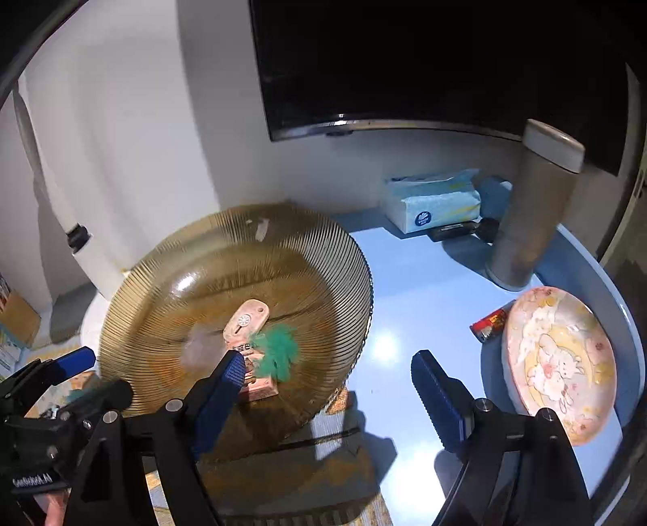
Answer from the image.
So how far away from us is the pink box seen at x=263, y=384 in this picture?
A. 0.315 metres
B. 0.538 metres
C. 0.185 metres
C

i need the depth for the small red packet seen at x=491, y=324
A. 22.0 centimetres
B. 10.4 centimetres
A

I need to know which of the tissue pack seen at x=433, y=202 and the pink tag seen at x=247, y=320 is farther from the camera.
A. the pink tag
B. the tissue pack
B

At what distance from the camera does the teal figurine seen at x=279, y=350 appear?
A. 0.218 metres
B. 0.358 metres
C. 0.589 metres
A

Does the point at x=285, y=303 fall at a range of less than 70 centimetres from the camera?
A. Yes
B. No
A

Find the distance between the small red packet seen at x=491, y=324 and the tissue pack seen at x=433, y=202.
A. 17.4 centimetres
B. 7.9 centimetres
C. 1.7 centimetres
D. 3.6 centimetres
A

